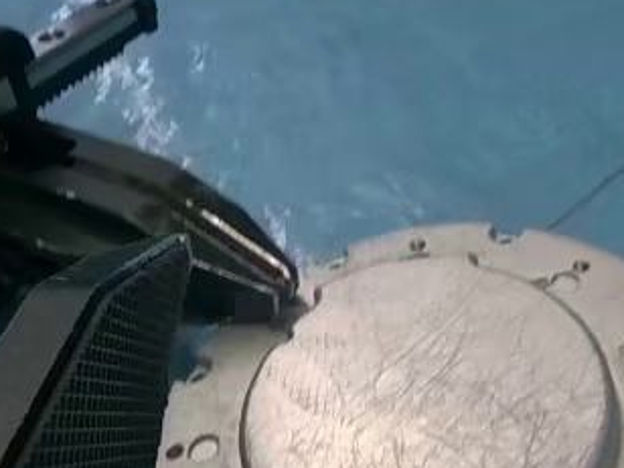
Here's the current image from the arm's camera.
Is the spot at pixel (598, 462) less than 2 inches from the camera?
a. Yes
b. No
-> b.
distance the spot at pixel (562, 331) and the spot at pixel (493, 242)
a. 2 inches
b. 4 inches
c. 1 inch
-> c.
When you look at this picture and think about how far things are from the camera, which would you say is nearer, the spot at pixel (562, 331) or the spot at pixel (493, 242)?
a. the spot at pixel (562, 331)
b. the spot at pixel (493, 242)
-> a.
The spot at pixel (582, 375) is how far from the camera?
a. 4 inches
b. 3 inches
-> a.
